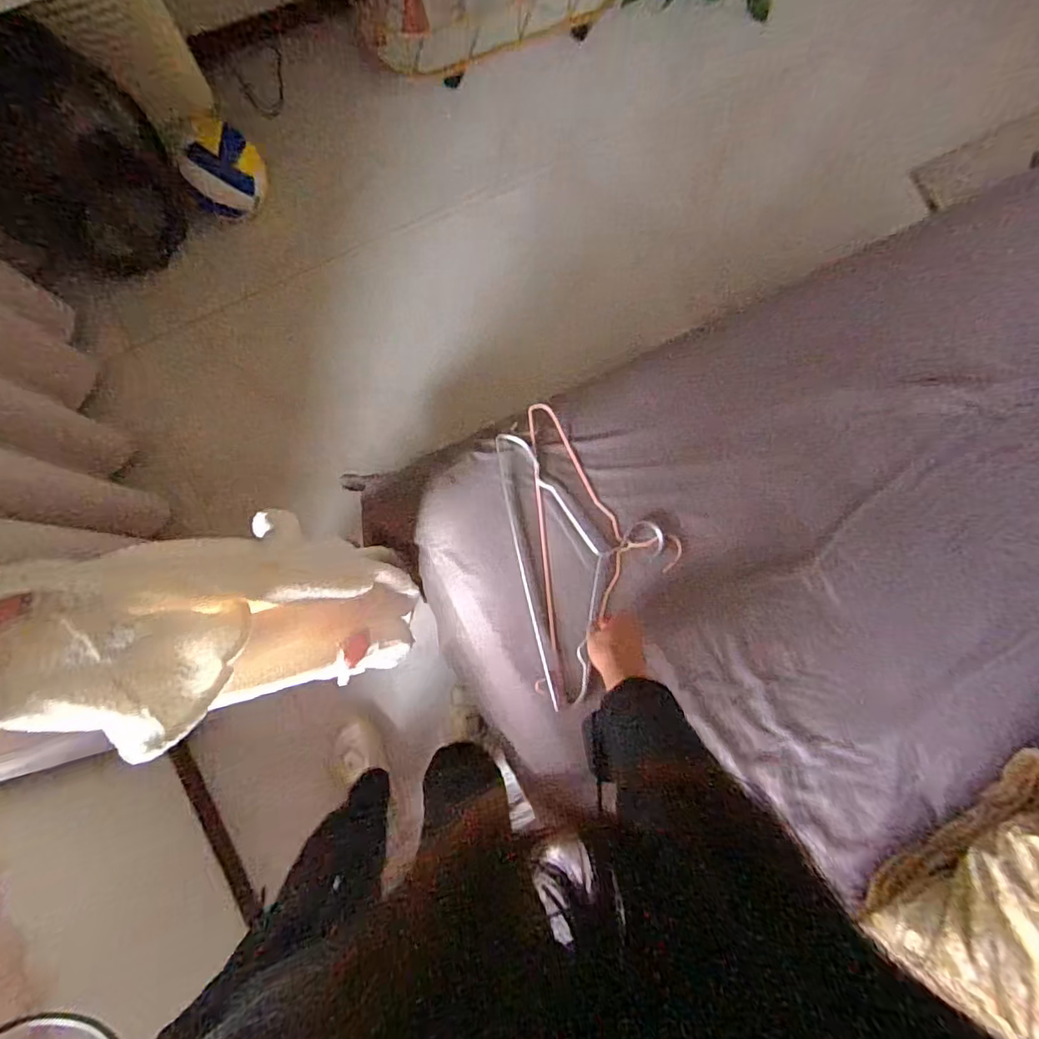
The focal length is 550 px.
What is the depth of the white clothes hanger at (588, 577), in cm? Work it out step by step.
Opposite edges: (531, 408), (588, 697)
Real size ≈ 42.8 cm
Apparent size = √((588 - 531)² + (697 - 408)²) = 295 px
Depth = focal length × real size / apparent size = 550 × 42.8 / 295 = 79.8 cm
